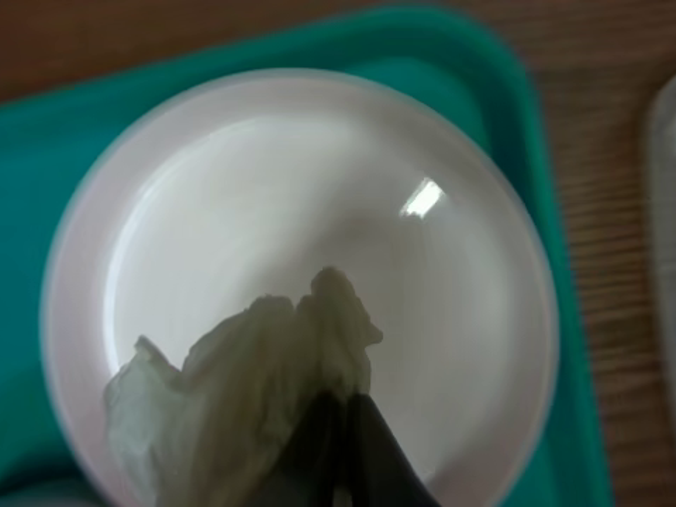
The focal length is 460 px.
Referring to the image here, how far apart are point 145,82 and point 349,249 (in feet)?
0.327

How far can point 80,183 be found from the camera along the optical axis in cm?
17.9

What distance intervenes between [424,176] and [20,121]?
160 millimetres

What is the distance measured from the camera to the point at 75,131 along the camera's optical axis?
0.178 meters

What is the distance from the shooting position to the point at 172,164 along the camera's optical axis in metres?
0.164

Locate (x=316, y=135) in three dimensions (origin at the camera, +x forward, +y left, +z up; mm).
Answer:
(156, 7, 40)

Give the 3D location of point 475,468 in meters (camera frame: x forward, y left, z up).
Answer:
(0.156, -0.047, -0.074)

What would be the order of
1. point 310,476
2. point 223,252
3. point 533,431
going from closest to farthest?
point 310,476, point 533,431, point 223,252

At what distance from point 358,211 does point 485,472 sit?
99mm

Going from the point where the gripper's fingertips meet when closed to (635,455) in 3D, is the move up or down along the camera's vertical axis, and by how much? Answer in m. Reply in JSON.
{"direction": "down", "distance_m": 0.038}

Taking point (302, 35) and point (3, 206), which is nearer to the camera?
point (302, 35)

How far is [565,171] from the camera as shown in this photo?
15.7 cm

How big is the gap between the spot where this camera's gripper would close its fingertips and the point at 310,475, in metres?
0.034

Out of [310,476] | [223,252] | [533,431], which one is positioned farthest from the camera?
[223,252]

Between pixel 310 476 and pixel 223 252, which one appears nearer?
pixel 310 476

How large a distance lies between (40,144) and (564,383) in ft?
0.709

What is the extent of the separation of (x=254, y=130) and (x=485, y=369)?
114 mm

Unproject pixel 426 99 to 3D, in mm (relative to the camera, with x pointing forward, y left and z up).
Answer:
(159, -31, 54)

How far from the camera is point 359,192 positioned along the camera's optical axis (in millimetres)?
159

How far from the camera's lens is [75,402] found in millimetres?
167

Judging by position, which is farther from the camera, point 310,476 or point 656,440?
point 656,440

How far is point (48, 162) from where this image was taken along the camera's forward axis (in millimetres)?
180

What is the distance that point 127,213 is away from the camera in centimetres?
16.8

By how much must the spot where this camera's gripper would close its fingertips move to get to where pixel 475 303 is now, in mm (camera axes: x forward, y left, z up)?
(59, -46, 18)

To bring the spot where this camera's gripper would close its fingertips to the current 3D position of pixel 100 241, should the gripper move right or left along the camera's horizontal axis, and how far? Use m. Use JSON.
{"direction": "left", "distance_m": 0.088}

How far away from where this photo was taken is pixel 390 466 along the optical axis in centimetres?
6.4

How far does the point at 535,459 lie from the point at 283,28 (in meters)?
0.181
